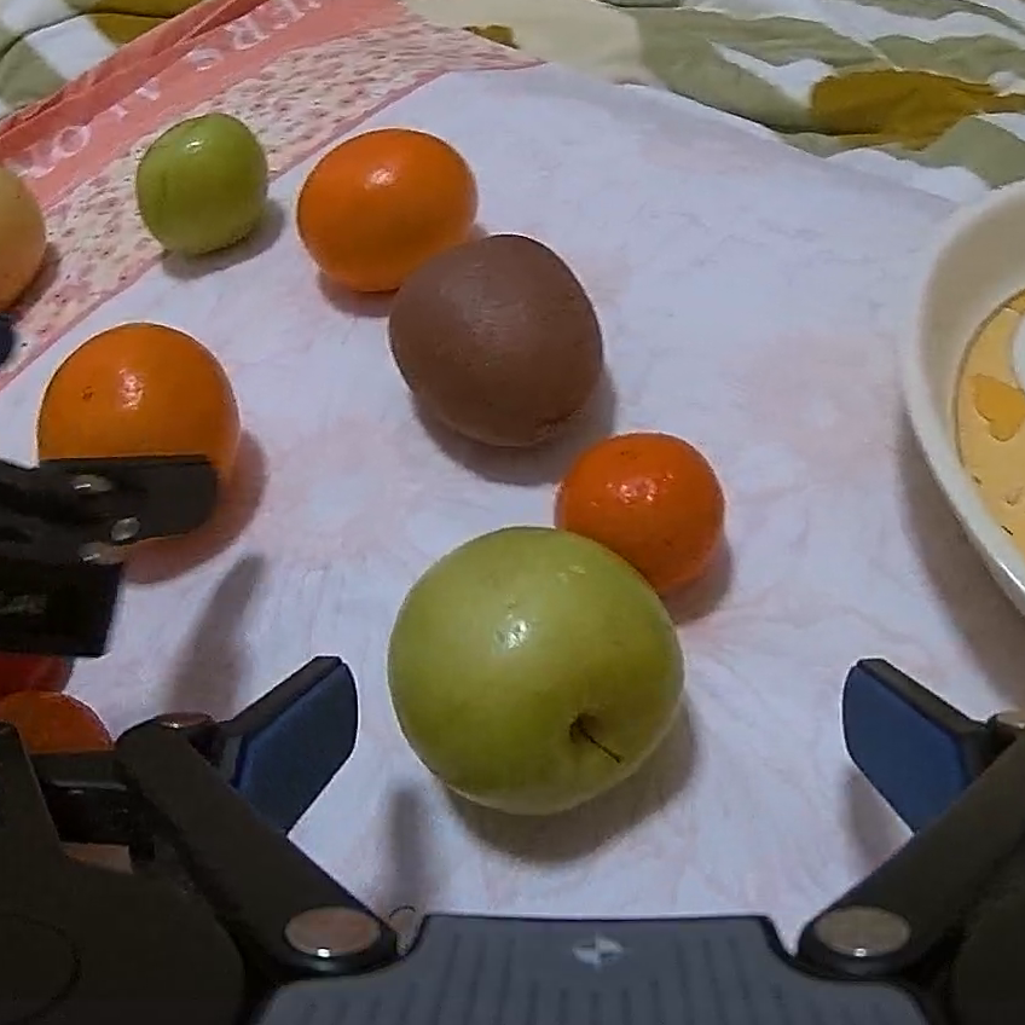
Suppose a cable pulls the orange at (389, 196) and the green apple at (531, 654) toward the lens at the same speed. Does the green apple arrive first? yes
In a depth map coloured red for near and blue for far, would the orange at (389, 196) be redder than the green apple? no
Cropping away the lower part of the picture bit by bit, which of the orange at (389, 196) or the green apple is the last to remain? the orange
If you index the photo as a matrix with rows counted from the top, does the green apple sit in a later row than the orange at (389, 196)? yes
